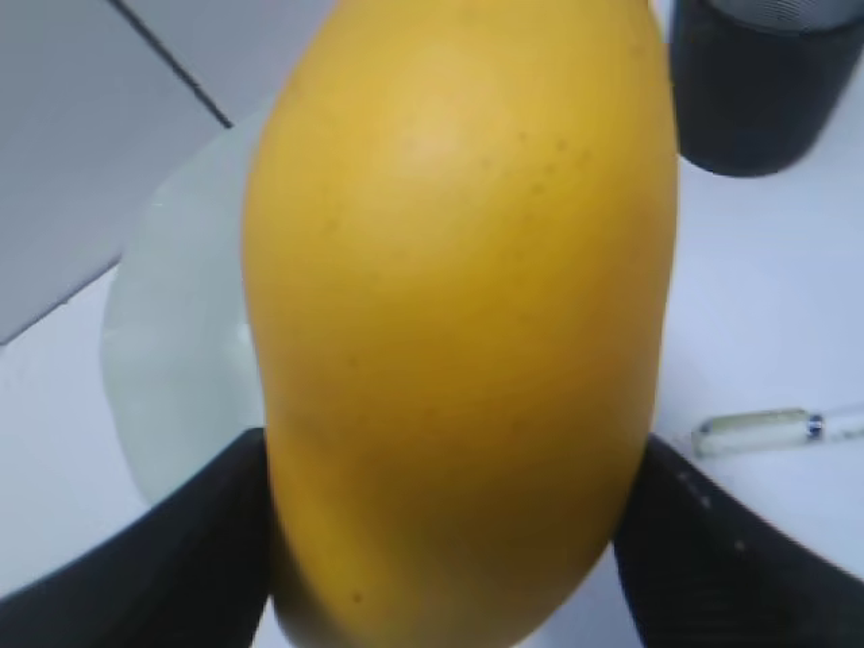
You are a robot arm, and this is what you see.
How far is the plate @ <177, 351> displaced sideways from the gripper fingers? Give it in millimeters. 126 left
What's the remaining forward stroke to the plate @ <177, 351>? Give it in millimeters. Just the number. 190
Tell me how far the end effector's fingertips are from the mango @ <459, 299>. Give it in millimeters. Just the number. 62
